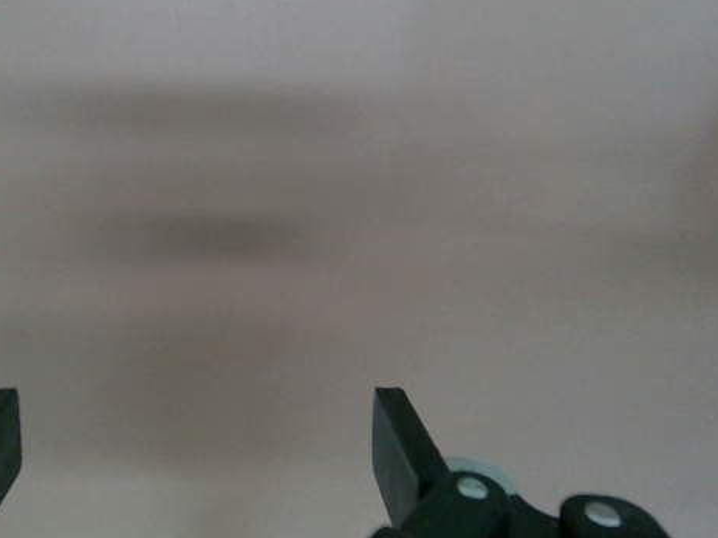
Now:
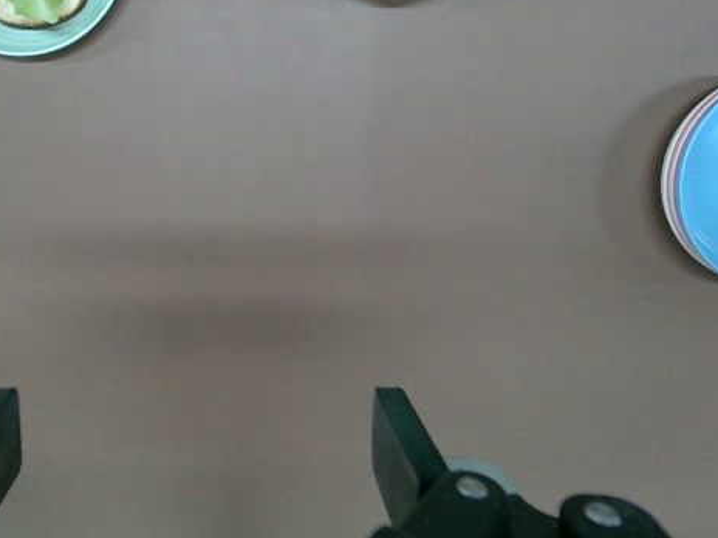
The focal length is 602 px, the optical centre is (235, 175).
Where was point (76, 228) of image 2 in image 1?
[3, 222]
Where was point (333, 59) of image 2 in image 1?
[355, 0]
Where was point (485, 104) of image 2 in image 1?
[556, 67]
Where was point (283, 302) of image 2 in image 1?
[275, 315]
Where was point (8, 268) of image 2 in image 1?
out of view
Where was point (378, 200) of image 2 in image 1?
[403, 191]
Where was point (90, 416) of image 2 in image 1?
[35, 442]
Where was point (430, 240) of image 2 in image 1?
[466, 242]
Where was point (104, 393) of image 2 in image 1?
[51, 417]
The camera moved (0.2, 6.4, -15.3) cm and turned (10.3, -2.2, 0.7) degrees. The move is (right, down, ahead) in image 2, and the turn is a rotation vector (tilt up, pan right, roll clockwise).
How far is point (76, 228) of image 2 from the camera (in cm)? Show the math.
Same point in image 1: (3, 222)
Lens distortion: small
Corrected for the turn = (3, 222) rotated by (-10.3, 2.2, -0.7) degrees = (24, 335)
Parallax in y = 335 − 228 = 107 px
Pixels from centre = 335 − 175 = 160 px
Depth = (focal length × move down − pixels from centre × move ahead) / parallax = (602 × 6.4 − 160 × (-15.3)) / 107 = (3852.8 − (-2448)) / 107 = 6300.8 / 107 = 58.9 cm
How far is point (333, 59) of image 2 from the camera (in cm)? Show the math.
Same point in image 1: (355, 0)
Lens distortion: small
Corrected for the turn = (355, 0) rotated by (-10.3, 2.2, -0.7) degrees = (373, 110)
Parallax in y = 110 − 59 = 51 px
Pixels from centre = 110 − 175 = -65 px
Depth = (focal length × move down − pixels from centre × move ahead) / parallax = (602 × 6.4 − (-65) × (-15.3)) / 51 = (3852.8 − 994.5) / 51 = 2858.3 / 51 = 56.0 cm
